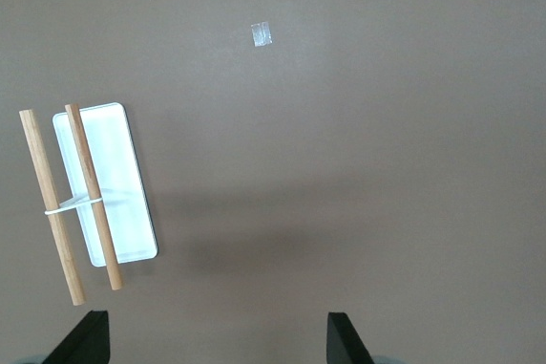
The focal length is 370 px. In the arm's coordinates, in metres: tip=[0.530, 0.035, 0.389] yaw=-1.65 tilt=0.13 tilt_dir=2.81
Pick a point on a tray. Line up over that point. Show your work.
Tray: pixel (121, 193)
Where the gripper would land: (244, 165)
Offset right in the picture ≈ -0.186 m
Offset up in the picture ≈ -0.039 m
Picture right, in the arm's axes = (cos(yaw), sin(yaw)) = (cos(-1.65), sin(-1.65)) = (-0.079, -0.997)
Picture up, in the arm's axes = (-sin(yaw), cos(yaw)) = (0.997, -0.079)
Move = offset right × picture right + offset up × picture up = -0.186 × (-0.079, -0.997) + (-0.039) × (0.997, -0.079) = (-0.024, 0.189) m
New position = tip + move = (0.530, 0.035) + (-0.024, 0.189) = (0.506, 0.224) m
Length of the move = √((-0.024)² + 0.189²) = 0.191 m
Already lined up (within 0.02 m)? 0.191 ≥ 0.02, so no
